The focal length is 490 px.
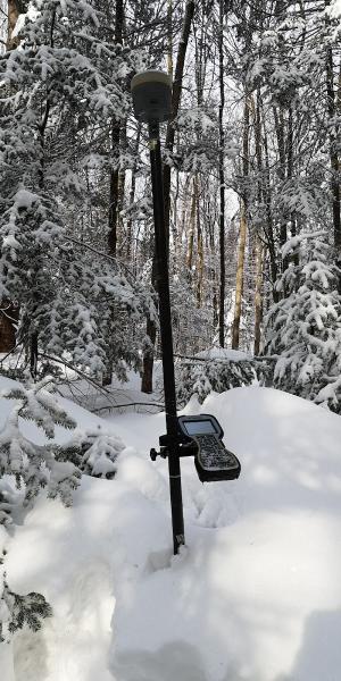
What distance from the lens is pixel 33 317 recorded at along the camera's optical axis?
7.09 meters

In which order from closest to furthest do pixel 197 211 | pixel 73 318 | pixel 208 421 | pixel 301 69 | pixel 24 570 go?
pixel 24 570 < pixel 208 421 < pixel 73 318 < pixel 301 69 < pixel 197 211

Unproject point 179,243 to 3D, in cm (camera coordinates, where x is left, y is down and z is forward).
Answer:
(-46, -526, 2636)

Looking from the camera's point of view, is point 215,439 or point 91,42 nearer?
point 215,439

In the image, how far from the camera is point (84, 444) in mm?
3770

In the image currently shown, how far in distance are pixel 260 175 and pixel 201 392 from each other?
8.68 meters

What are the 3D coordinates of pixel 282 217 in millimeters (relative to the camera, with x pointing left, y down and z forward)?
(-2955, -3255, 12859)

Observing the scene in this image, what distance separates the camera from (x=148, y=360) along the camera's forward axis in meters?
10.6

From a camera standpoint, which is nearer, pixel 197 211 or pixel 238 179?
pixel 238 179

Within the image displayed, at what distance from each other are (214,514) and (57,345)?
13.8ft

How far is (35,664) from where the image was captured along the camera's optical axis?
221 cm

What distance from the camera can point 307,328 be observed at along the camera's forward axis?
6969mm

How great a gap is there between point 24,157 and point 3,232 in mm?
1766

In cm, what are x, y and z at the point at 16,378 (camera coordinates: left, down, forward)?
(204, 50, 646)

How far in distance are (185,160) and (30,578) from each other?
34.4 ft

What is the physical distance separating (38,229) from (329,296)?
4.11 metres

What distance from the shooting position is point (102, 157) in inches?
339

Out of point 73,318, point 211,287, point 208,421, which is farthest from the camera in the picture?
point 211,287

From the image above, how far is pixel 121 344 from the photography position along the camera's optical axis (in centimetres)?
845

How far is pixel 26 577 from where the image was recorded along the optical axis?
2.41 m

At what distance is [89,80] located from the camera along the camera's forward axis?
6.80m

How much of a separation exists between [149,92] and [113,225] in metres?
7.67

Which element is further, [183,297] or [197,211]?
[197,211]
